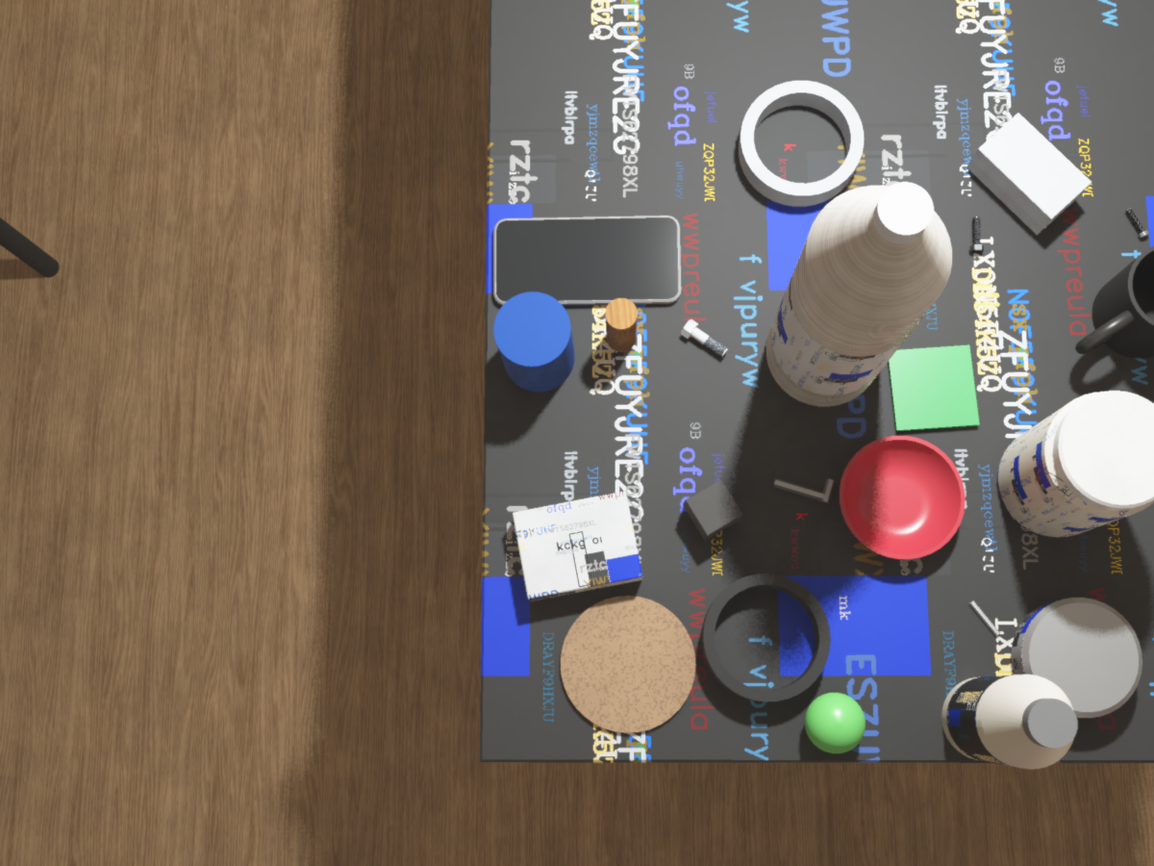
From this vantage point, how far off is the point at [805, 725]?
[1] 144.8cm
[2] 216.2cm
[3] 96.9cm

[3] 96.9cm

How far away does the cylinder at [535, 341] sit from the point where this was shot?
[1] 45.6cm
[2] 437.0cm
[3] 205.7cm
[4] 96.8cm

[4] 96.8cm

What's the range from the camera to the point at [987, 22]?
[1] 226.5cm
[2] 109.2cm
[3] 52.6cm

[2] 109.2cm

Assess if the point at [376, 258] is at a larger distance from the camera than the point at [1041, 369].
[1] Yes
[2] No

[1] Yes

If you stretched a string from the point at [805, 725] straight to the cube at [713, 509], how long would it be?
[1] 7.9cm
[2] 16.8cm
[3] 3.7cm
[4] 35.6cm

[2] 16.8cm

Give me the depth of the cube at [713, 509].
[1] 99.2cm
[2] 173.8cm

[1] 99.2cm

